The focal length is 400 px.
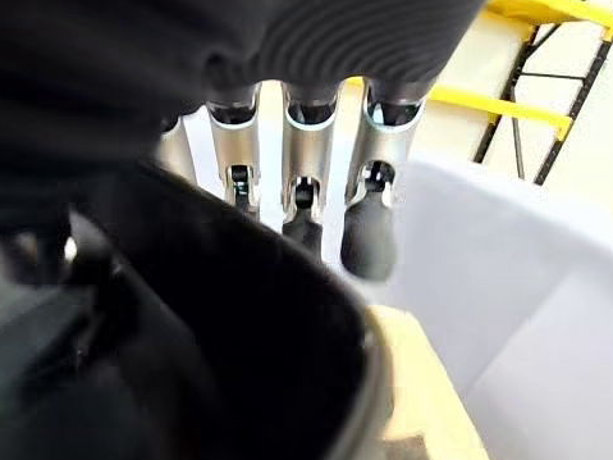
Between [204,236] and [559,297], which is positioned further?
[559,297]

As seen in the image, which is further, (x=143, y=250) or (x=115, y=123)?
(x=143, y=250)

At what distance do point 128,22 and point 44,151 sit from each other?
2.7 cm

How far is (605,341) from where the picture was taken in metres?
0.168

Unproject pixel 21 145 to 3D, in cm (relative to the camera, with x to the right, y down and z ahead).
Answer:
(-4.4, -1.3, 6.0)

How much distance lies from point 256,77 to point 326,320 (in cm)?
4.8

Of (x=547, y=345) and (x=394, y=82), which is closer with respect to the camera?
(x=394, y=82)

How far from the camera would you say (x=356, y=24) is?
69mm

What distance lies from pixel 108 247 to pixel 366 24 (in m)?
0.113

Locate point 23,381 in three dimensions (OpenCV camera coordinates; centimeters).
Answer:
(-10.4, 5.5, 13.5)

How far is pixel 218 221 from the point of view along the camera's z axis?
91mm

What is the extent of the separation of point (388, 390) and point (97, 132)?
6.7 cm

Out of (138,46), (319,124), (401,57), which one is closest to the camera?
(138,46)

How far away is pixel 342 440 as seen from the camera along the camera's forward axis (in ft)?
0.240

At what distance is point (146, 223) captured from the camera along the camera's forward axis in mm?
102

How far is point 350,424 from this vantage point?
7.3cm

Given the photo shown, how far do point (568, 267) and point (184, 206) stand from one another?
172 mm

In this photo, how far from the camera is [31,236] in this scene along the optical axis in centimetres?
9.3

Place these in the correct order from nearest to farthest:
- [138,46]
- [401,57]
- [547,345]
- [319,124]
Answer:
[138,46], [401,57], [319,124], [547,345]

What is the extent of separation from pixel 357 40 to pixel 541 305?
170 mm

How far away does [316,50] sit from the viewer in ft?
0.236

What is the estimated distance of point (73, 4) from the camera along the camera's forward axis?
0.047 metres

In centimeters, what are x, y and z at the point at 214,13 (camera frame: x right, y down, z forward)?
(-1.2, -2.8, 5.4)
